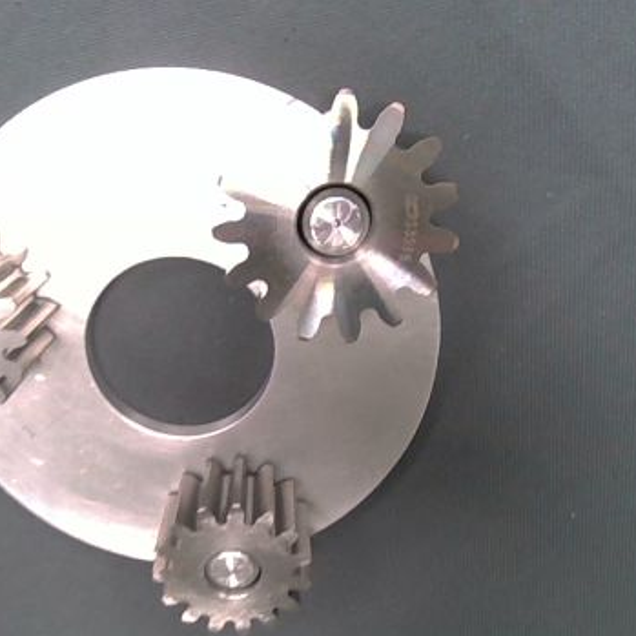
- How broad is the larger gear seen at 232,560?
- 0.039 metres
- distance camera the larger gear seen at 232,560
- 0.182 metres
